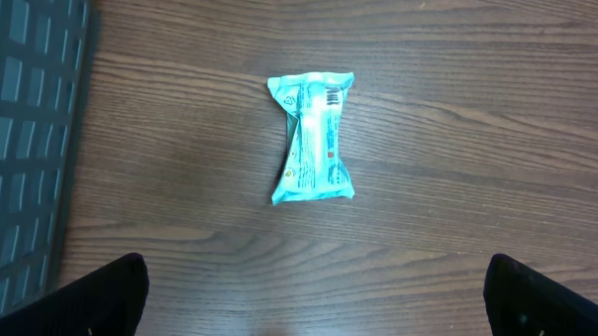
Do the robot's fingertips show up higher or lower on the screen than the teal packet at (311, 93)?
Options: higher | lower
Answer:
lower
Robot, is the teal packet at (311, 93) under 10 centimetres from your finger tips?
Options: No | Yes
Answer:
No
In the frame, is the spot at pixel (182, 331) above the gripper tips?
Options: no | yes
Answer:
no
